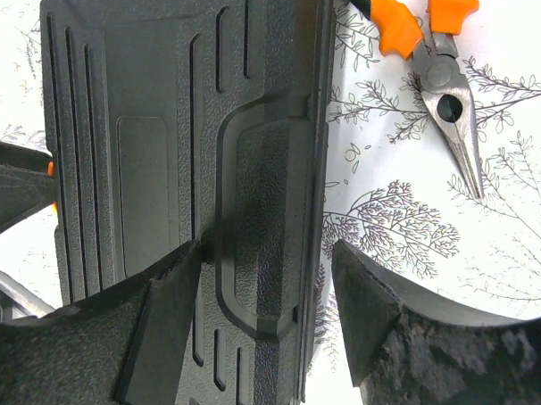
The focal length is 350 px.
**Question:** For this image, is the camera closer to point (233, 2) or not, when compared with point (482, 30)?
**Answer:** Yes

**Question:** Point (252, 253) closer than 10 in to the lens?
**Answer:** Yes

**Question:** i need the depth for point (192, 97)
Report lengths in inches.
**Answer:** It's 5.4 in away.

